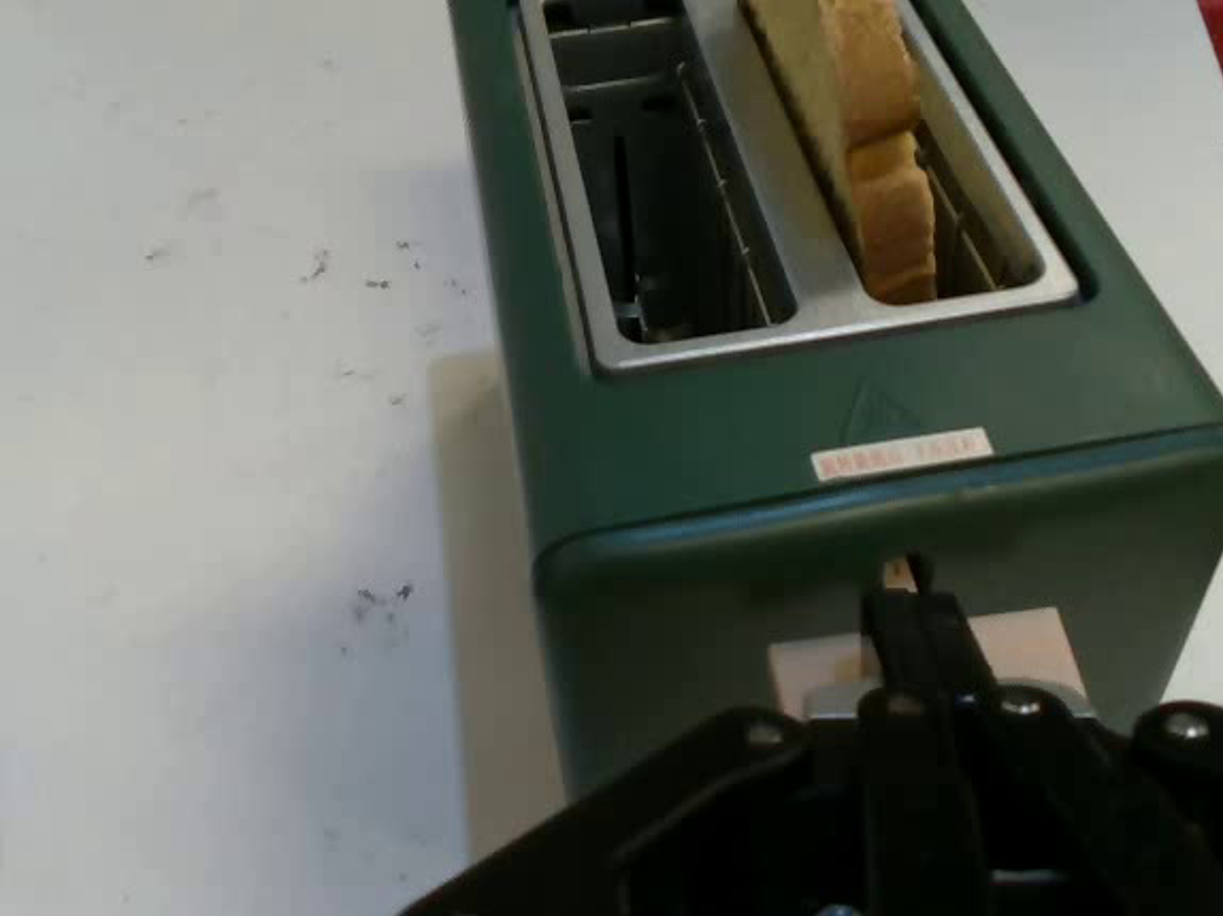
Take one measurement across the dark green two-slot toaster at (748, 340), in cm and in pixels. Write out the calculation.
Real span ≈ 12.2 cm
Opposite edges: (508, 376), (1145, 283)
Span in pixels = √((1145 − 508)² + (376 − 283)²) = 644 px
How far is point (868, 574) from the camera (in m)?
0.222
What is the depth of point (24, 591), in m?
0.412
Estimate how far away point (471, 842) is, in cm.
34.9
